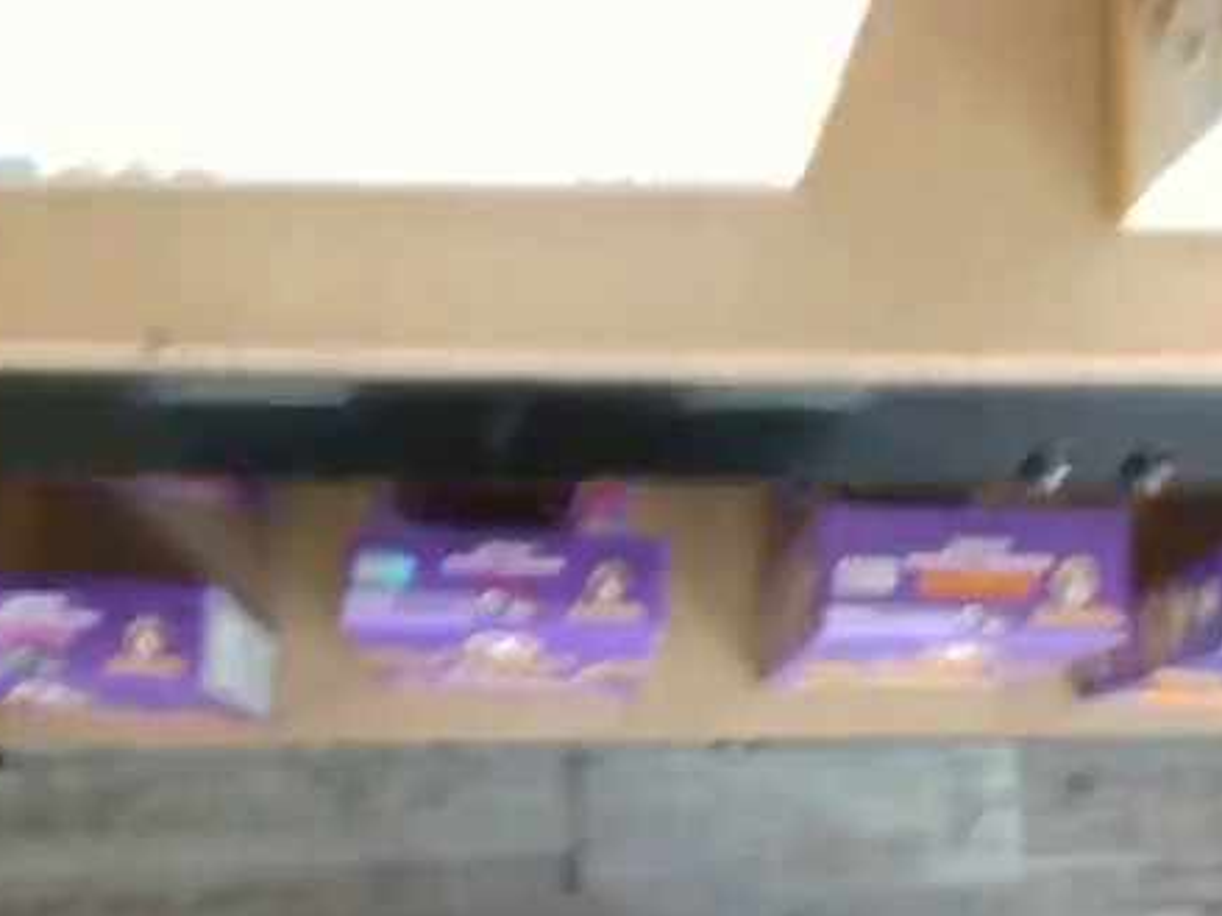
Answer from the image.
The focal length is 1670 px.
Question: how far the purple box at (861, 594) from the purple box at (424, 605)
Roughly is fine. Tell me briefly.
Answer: It's about 19cm.

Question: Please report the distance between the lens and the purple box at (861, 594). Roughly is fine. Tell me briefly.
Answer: Its depth is about 73cm.

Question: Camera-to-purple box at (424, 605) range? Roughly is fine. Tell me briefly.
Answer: Depth: 72cm.

